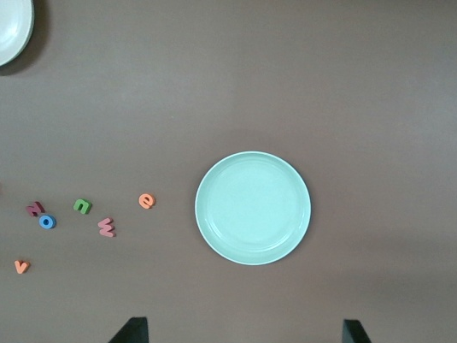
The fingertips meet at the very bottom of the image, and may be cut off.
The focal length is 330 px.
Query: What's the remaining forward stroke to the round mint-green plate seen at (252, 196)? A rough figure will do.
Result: 43 centimetres
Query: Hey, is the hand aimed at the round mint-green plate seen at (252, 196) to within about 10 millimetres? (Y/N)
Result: N
